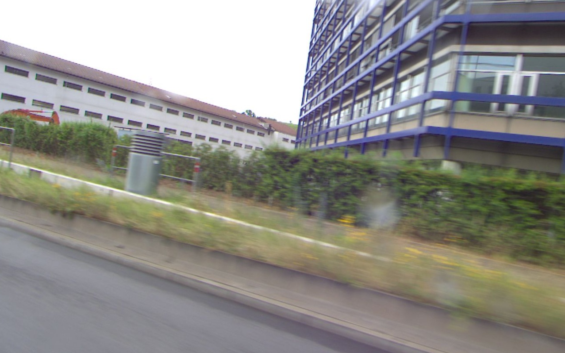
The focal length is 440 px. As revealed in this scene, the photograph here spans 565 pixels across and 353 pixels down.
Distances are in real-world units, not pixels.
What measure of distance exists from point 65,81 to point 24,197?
60098mm

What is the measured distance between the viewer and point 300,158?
13.4 metres

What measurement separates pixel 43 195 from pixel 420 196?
8682mm

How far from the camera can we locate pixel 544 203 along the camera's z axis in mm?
9866

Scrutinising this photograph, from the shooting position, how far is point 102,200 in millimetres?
9625

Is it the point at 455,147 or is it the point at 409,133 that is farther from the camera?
the point at 409,133

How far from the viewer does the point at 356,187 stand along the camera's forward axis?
1221 cm

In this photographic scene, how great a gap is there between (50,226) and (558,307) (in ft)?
28.6

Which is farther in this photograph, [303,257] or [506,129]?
[506,129]

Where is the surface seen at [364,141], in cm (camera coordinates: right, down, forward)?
(435, -178, 2294)

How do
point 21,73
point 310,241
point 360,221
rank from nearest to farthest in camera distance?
point 310,241, point 360,221, point 21,73

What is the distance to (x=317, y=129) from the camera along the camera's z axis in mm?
42893

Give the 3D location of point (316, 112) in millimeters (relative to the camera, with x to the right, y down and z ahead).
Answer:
(3226, -5794, 41024)

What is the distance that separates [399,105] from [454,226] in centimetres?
1107

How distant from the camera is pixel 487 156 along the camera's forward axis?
15.0 meters

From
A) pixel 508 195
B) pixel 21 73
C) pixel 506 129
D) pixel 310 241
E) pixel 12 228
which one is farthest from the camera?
pixel 21 73

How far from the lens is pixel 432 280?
4926mm

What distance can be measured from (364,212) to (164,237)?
660 cm

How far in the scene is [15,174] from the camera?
44.7ft

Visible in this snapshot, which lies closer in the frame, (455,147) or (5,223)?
(5,223)

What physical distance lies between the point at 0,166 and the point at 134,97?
201ft

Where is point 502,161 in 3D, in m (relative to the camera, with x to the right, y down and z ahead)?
(7.68, -0.51, 14.80)

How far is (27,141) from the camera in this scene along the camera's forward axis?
24.2 meters
